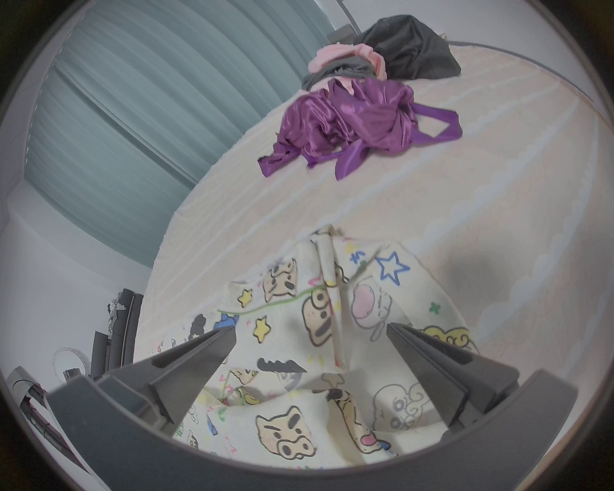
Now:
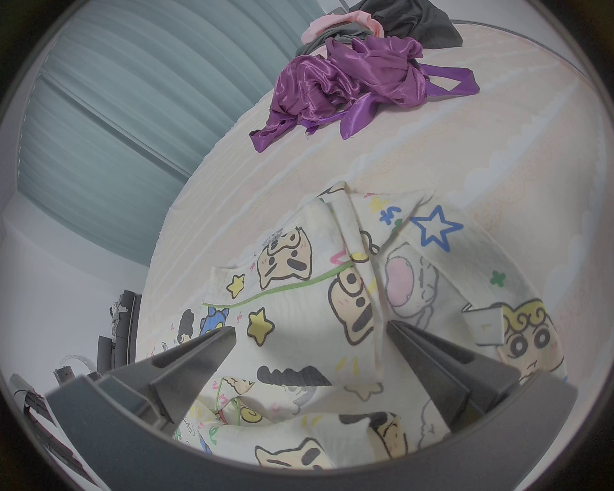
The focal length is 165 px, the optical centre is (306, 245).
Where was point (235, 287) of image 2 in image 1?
[244, 299]
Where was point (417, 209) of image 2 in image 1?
[379, 253]
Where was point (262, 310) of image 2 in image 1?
[265, 317]
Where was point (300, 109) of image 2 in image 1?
[303, 143]
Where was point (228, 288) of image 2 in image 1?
[239, 299]
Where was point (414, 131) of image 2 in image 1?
[394, 179]
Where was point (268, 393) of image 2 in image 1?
[265, 380]
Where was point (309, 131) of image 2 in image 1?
[309, 166]
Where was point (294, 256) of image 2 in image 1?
[288, 279]
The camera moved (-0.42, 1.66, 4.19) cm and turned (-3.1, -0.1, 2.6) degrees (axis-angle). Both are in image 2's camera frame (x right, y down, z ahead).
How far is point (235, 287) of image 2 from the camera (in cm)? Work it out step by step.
In image 1: (244, 299)
Lens distortion: small
Without the rotation = (244, 299) rotated by (3.1, 0.1, -2.6) degrees = (248, 292)
Parallax in x = 248 - 235 = 13 px
Pixels from centre = 248 - 306 = -58 px
Depth = (focal length · move right - pixels from centre · move ahead) / parallax = (165 · (-0.42) - (-58) · 4.19) / 13 = (-69.3 - (-243.02)) / 13 = 173.72 / 13 = 13.4 cm
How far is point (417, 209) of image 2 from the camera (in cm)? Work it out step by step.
In image 1: (379, 253)
Lens distortion: too large to triangulate
Depth ≈ 8.2 cm
